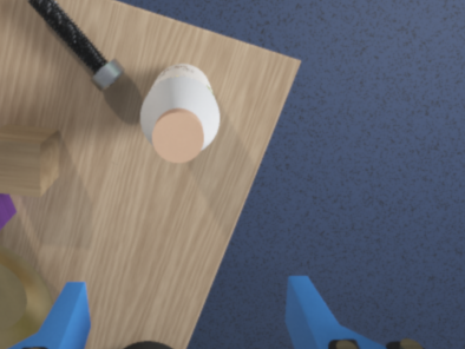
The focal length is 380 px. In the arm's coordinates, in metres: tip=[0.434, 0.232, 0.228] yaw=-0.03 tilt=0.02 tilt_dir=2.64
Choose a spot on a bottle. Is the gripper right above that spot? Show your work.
Bottle: at (179, 124)
Spot straight below the gripper: (187, 154)
Offset right in the picture ≈ -0.004 m
Offset up in the picture ≈ 0.031 m
Picture right, in the arm's axes = (cos(yaw), sin(yaw)) = (cos(-0.03), sin(-0.03)) = (1.000, -0.030)
Picture up, in the arm's axes = (-sin(yaw), cos(yaw)) = (0.030, 1.000)
Move = offset right × picture right + offset up × picture up = -0.004 × (1.000, -0.030) + 0.031 × (0.030, 1.000) = (-0.003, 0.031) m
Target = tip + move = (0.434, 0.232) + (-0.003, 0.031) = (0.431, 0.263) m
Distance to move = √((-0.003)² + 0.031²) = 0.031 m
Lined up (within 0.02 m)? 0.031 ≥ 0.02, so no
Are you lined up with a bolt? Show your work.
Bolt: at (76, 39)
Spot straight below the gripper: (187, 154)
Offset right in the picture ≈ -0.095 m
Offset up in the picture ≈ 0.076 m
Picture right, in the arm's axes = (cos(yaw), sin(yaw)) = (cos(-0.03), sin(-0.03)) = (1.000, -0.030)
Picture up, in the arm's axes = (-sin(yaw), cos(yaw)) = (0.030, 1.000)
Move = offset right × picture right + offset up × picture up = -0.095 × (1.000, -0.030) + 0.076 × (0.030, 1.000) = (-0.093, 0.079) m
Target = tip + move = (0.434, 0.232) + (-0.093, 0.079) = (0.341, 0.311) m
Distance to move = √((-0.093)² + 0.079²) = 0.122 m
Lined up (within 0.02 m)? 0.122 ≥ 0.02, so no
